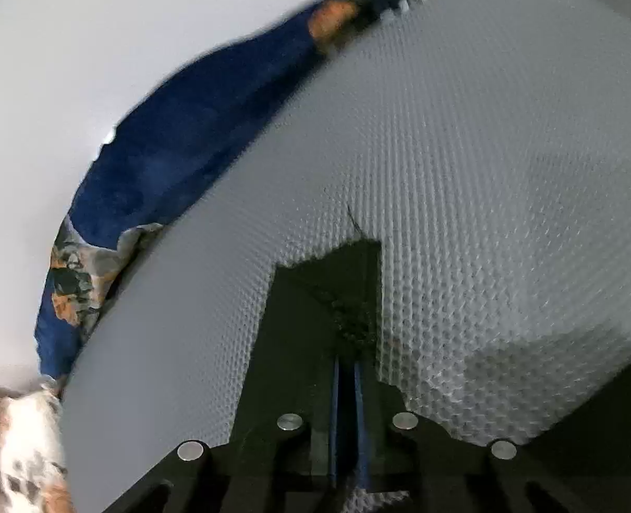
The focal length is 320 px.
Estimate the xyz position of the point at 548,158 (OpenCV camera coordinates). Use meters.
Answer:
(0.123, -0.056, 0.133)

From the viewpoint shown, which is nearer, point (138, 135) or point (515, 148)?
point (515, 148)

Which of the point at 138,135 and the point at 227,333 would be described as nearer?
the point at 227,333

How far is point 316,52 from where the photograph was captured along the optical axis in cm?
28.8

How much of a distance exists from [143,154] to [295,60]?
19.2 centimetres

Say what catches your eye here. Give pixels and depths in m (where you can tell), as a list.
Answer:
- pants [315,297]
- mattress [502,181]: 0.147 m

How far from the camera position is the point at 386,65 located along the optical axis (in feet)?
0.78

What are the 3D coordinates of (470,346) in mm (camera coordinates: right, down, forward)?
(70, 41, 130)

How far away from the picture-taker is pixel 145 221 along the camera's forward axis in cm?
35.0

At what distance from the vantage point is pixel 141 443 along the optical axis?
0.880 ft

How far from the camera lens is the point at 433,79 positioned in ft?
0.66

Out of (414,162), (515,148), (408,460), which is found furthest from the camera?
(414,162)

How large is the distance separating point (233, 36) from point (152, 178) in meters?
0.19

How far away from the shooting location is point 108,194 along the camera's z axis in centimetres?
32.7

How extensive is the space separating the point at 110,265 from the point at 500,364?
457mm

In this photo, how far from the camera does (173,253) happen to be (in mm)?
336

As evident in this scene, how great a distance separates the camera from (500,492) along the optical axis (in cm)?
4.8

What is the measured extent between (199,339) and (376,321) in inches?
6.43
